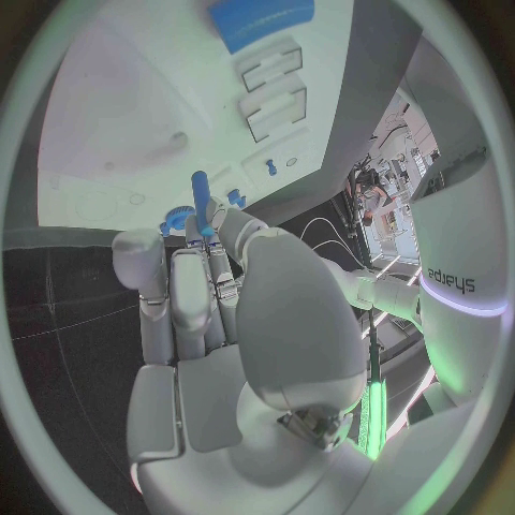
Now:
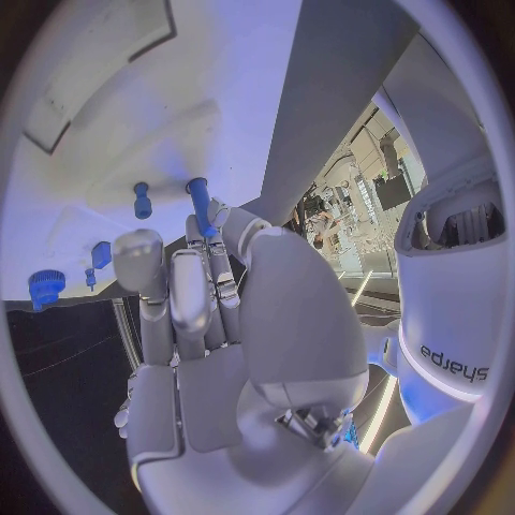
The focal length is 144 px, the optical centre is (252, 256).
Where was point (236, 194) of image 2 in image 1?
[306, 167]
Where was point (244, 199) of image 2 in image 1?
[310, 170]
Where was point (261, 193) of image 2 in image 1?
[321, 165]
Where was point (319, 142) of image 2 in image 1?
[357, 133]
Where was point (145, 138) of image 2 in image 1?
[277, 141]
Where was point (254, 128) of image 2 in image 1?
[319, 134]
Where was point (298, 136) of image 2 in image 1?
[343, 133]
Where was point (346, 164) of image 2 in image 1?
[401, 136]
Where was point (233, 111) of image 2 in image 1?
[311, 129]
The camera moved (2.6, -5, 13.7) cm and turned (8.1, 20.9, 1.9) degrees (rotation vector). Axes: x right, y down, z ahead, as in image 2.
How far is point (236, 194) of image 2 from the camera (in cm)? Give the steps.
In image 1: (306, 167)
Lens distortion: too large to triangulate
Depth by eye ≈ 19.1 cm
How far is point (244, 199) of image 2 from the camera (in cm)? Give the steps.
In image 1: (310, 170)
Lens distortion: too large to triangulate
Depth by eye ≈ 21.7 cm
